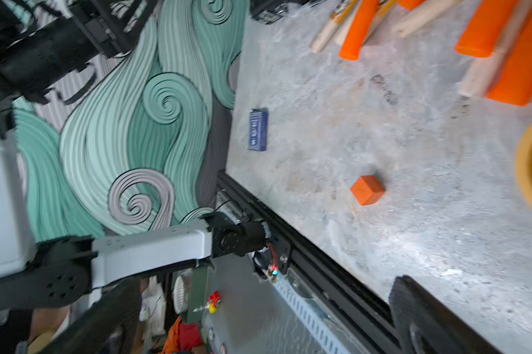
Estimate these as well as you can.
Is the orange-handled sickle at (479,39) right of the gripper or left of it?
Right.
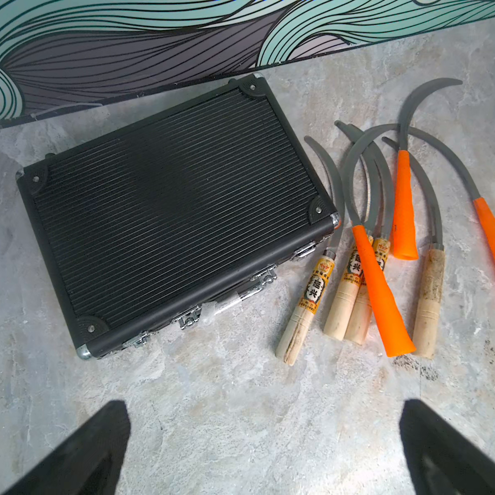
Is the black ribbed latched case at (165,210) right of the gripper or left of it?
Left.
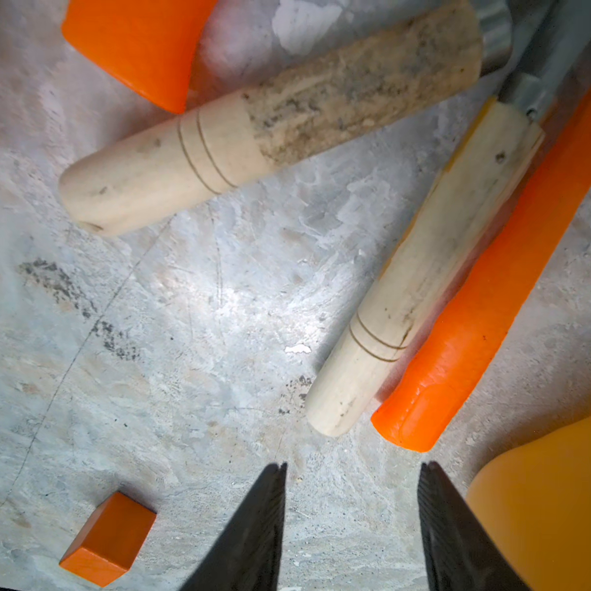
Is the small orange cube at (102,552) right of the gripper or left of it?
Left.
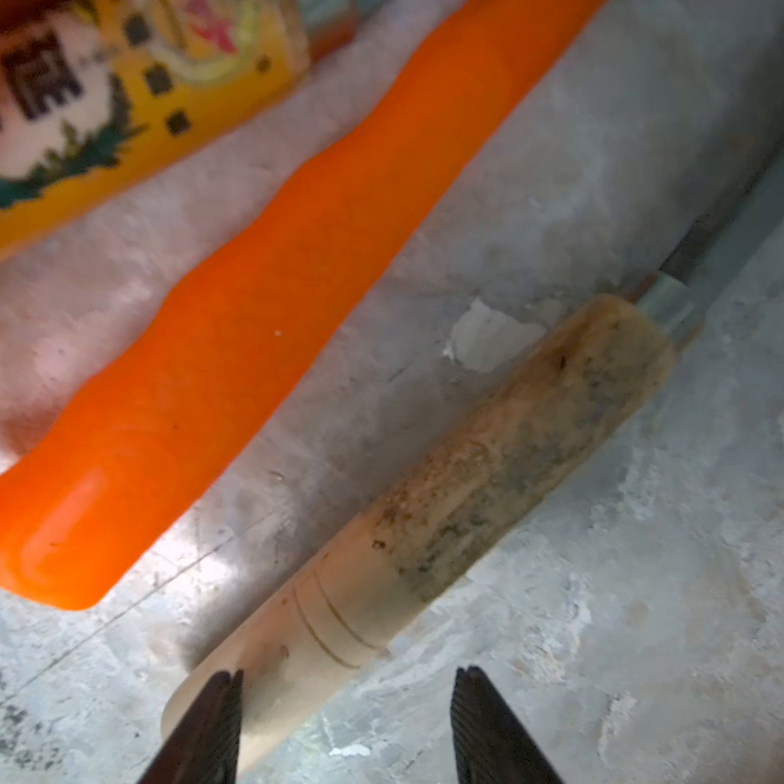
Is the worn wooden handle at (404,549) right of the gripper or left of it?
Right.
